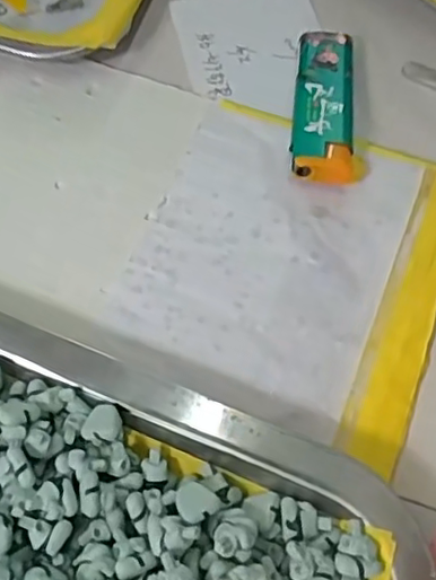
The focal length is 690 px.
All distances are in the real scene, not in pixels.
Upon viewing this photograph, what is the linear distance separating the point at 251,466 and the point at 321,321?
0.06m

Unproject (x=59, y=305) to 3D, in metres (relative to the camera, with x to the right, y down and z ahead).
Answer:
(-0.057, 0.006, 0.245)

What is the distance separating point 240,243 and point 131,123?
7.3 centimetres

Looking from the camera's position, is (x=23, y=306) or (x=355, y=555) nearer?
(x=355, y=555)

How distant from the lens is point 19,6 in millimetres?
308

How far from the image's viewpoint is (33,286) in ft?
0.81

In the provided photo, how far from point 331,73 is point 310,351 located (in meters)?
0.12

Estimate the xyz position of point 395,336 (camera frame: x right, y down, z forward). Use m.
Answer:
(0.060, 0.016, 0.250)

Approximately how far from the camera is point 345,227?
26.8cm

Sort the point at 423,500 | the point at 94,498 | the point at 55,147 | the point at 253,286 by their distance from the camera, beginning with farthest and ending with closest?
the point at 55,147
the point at 253,286
the point at 423,500
the point at 94,498

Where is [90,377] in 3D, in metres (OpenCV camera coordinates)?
(-0.041, 0.028, 0.218)

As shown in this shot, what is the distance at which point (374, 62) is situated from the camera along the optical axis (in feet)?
1.02

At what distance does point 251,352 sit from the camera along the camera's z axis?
0.24 meters

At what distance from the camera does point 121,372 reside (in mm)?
218

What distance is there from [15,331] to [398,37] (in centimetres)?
21.2

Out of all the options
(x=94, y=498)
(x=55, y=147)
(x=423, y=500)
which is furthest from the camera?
(x=55, y=147)

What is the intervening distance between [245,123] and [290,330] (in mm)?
93

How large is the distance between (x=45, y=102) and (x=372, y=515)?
0.666ft

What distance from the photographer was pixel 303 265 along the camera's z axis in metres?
0.26

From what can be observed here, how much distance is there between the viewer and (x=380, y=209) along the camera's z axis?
0.27m

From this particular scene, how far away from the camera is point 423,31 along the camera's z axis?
12.17 inches

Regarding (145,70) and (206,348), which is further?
(145,70)

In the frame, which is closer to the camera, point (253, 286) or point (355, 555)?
point (355, 555)
